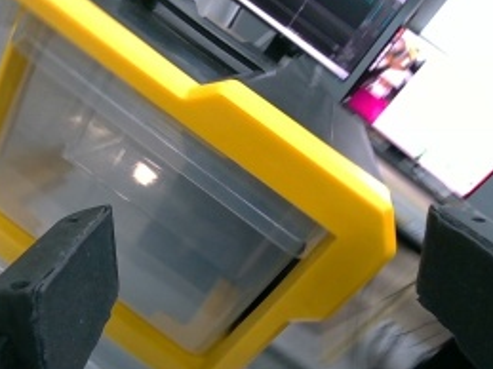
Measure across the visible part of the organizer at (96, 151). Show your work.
Actual span ~ 11.0 cm
Edge pixels: (16, 110), (258, 292)
Apparent span = sqrt((258 - 16)**2 + (292 - 110)**2) = 303 px
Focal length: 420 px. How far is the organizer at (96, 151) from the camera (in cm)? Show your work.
Depth = focal length * actual span / apparent span = 420 * 11.0 / 303 = 15.2 cm
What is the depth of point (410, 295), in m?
1.429
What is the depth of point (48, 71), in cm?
12.9
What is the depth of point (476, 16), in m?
2.436
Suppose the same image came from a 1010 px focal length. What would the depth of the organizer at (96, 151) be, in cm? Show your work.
Depth = focal length * actual span / apparent span = 1010 * 11.0 / 303 = 36.7 cm
